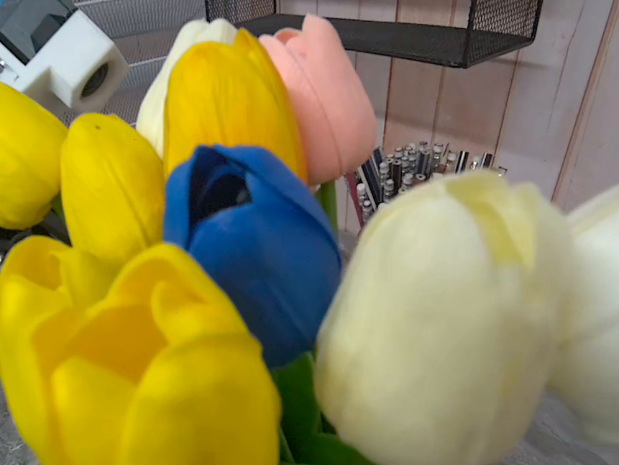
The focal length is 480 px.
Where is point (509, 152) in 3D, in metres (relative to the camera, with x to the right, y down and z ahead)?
(0.204, -0.076, 0.557)

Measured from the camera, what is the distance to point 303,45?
13.6 cm

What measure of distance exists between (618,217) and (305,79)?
80mm

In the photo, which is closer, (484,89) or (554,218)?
(554,218)

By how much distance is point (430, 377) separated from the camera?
67 mm

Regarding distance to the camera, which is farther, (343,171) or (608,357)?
(343,171)

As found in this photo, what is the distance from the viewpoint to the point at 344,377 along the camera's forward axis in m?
0.075

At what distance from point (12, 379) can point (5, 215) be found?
8.1 centimetres

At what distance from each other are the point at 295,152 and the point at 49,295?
0.061m

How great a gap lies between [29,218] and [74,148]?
0.036 metres

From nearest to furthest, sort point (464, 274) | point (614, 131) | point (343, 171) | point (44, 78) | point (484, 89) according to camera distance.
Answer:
point (464, 274) → point (343, 171) → point (44, 78) → point (614, 131) → point (484, 89)

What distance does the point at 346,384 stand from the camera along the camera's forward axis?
0.074m

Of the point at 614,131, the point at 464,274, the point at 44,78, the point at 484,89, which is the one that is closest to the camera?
the point at 464,274

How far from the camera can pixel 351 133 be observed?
0.140 metres

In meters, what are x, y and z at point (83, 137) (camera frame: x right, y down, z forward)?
(-0.058, -0.023, 0.118)

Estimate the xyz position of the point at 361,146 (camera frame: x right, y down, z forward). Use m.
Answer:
(0.013, -0.023, 0.144)

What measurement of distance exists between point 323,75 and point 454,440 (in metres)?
0.095

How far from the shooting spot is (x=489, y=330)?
6.4 centimetres

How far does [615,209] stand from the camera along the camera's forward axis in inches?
3.15

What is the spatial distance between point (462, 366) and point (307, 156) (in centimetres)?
8.0

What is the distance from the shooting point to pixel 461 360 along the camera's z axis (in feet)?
0.214

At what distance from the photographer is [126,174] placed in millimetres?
114

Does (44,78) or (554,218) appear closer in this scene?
(554,218)
